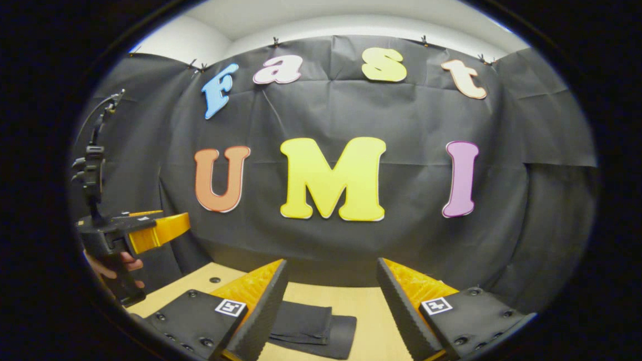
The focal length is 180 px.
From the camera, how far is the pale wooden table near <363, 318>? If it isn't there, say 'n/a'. About 38.6 cm from the camera.
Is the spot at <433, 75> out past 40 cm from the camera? yep
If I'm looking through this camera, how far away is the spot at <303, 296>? I'd say 52.8 cm.
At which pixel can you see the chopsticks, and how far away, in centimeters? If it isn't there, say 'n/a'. n/a
